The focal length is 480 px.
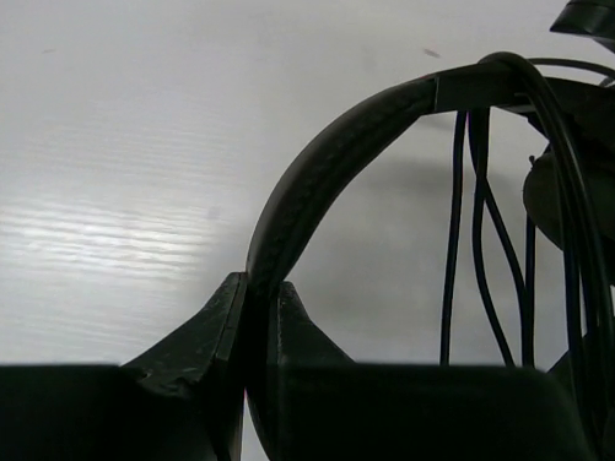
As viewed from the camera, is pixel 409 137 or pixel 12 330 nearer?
pixel 12 330

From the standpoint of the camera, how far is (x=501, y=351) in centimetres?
29.6

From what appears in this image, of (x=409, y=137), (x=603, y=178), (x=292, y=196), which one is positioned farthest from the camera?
(x=409, y=137)

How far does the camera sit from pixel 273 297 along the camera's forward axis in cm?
11.7

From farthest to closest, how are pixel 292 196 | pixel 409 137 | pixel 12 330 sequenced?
pixel 409 137
pixel 12 330
pixel 292 196

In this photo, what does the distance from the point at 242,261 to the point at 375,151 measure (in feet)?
0.536

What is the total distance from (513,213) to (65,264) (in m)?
0.267

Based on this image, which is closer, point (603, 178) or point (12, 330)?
point (603, 178)

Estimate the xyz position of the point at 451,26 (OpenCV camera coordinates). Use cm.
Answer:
(9.0, -12.8, 30.7)

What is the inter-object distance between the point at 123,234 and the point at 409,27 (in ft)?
0.700

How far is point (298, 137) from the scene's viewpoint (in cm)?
28.6

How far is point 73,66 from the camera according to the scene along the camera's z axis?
0.877 feet

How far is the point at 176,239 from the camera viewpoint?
27.1cm

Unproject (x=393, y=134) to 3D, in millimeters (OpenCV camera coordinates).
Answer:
(22, -25, 127)

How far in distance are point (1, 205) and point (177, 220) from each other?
97mm

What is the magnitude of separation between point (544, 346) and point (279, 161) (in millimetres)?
198

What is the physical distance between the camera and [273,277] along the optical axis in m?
0.125

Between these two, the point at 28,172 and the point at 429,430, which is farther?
the point at 28,172

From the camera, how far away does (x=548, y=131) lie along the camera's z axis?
131 mm

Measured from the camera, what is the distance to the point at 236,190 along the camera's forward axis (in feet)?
0.912

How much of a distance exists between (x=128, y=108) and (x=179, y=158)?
0.041 metres

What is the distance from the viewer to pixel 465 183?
0.301m

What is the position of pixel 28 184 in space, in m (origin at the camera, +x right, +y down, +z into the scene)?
(-0.156, -0.026, 0.259)
